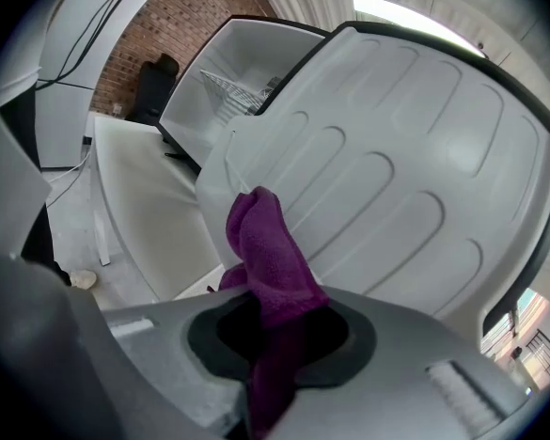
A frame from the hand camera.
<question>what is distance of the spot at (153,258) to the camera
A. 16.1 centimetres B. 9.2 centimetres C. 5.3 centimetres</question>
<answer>A.</answer>
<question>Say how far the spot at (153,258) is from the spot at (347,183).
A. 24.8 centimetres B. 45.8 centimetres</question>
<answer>A.</answer>
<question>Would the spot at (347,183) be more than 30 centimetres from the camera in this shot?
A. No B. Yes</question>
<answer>A.</answer>
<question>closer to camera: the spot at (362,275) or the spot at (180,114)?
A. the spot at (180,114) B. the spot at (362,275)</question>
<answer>B.</answer>
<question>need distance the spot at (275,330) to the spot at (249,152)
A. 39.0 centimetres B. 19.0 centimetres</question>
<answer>B.</answer>
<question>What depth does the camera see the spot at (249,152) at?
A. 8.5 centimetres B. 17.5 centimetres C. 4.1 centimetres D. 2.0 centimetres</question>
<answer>B.</answer>
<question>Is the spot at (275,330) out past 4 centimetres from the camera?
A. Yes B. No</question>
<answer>A.</answer>
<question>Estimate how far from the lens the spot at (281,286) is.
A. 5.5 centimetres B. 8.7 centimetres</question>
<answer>B.</answer>
